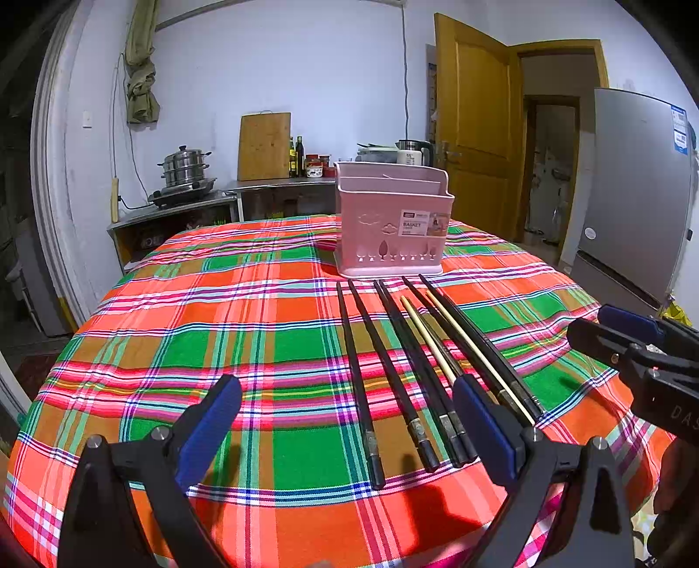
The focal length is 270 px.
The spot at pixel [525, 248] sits 2.72 meters from the camera.
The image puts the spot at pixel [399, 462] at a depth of 0.14 meters.
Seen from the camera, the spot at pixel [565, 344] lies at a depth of 0.21 meters.
